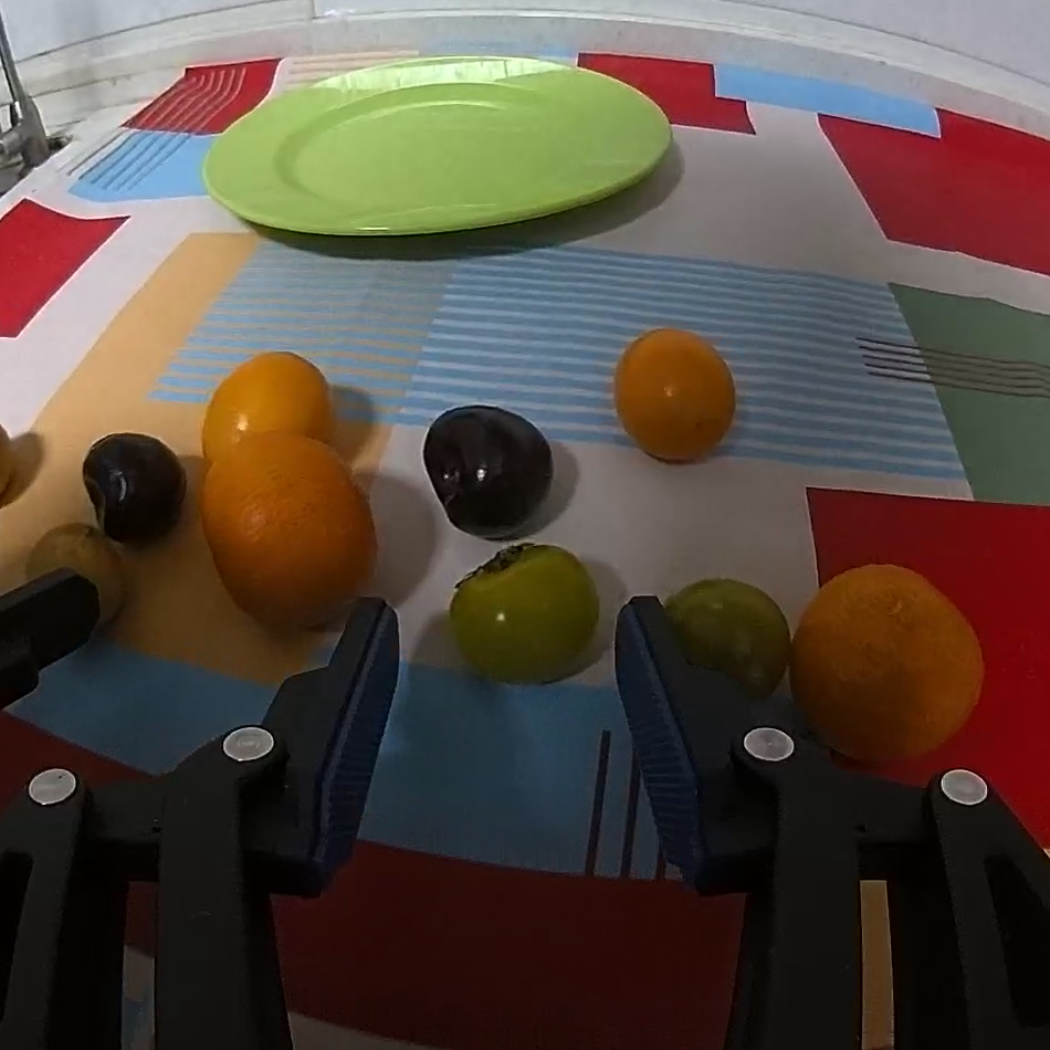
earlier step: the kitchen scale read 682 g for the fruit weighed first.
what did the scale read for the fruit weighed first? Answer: 682 g
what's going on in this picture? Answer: a black gripper is reaching over a table with a colorful patterned cloth, where several round fruits are scattered in front of a plate.
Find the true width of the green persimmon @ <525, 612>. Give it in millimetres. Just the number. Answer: 29
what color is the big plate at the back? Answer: lime green
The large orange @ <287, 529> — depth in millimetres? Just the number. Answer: 121
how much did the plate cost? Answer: i can't tell the plate's price from a photo.
